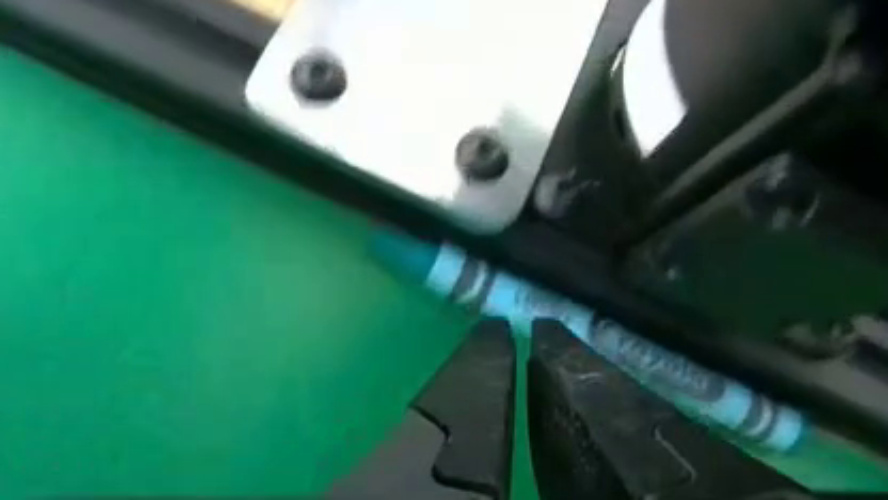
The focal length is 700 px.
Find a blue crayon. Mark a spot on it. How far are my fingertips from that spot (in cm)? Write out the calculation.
Where the fingertips would meet: pixel (530, 360), depth: about 10.9 cm
Blue crayon: pixel (641, 355), depth: about 12.1 cm
Ahead = object depth - fingertip depth = 12.1 - 10.9 = 1.2 cm
Right of the fingertips: about 2.1 cm
Down from the fingertips: about 0.1 cm
Straight-line distance = sqrt(ahead^2 + right^2 + down^2) = sqrt(1.2^2 + 2.1^2 + 0.1^2) = 2.4 cm
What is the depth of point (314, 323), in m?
0.120
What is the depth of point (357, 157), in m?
0.105
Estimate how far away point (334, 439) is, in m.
0.116
